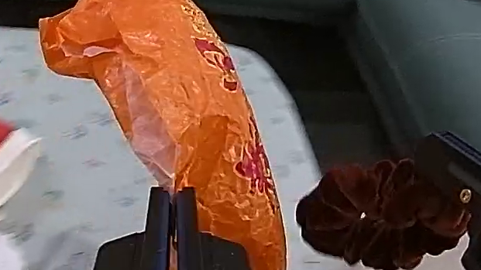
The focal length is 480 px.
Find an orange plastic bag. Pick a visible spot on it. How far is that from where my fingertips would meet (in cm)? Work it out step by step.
Where the fingertips would meet: pixel (172, 201), depth ≈ 13.1 cm
Orange plastic bag: pixel (134, 32), depth ≈ 17.0 cm
Forward = object depth - fingertip depth = 17.0 - 13.1 = 3.9 cm
Right of the fingertips ≈ -1.4 cm
Down from the fingertips ≈ -5.1 cm
Total distance = √(forward² + right² + down²) = √(3.9² + (-1.4)² + (-5.1)²) = 6.6 cm
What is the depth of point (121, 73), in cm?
16.4
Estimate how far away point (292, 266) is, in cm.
38.1
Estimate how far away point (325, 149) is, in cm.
108.9
